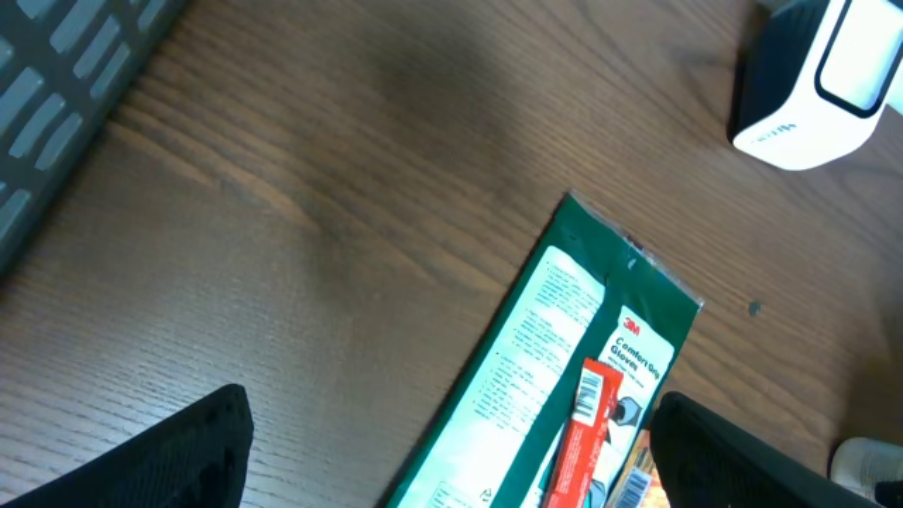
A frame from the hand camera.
Input: If the gripper had to move its fingertip point to the white scanner, what x, y, z displacement in mm along the camera axes (x right, y up, z backward) would that be?
Output: 271, 165, -237
